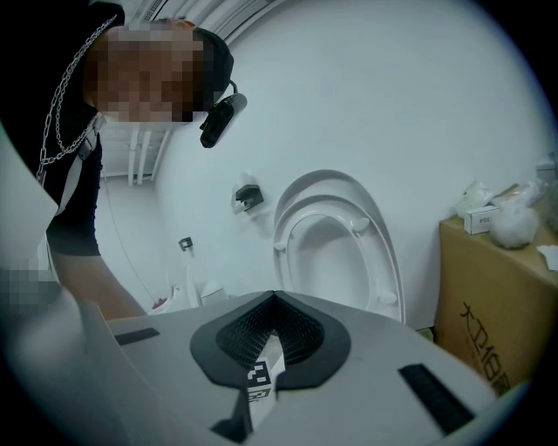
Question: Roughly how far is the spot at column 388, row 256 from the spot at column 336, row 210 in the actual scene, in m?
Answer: about 0.161 meters

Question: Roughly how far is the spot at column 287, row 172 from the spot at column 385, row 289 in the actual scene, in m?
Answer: about 0.576 meters

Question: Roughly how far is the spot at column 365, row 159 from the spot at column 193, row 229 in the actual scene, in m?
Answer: about 1.440 meters

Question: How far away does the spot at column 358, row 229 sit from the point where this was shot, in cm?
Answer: about 27.0 centimeters

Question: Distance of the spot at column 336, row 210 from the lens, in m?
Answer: about 0.307 meters

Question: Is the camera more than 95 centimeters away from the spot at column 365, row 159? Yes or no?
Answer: no

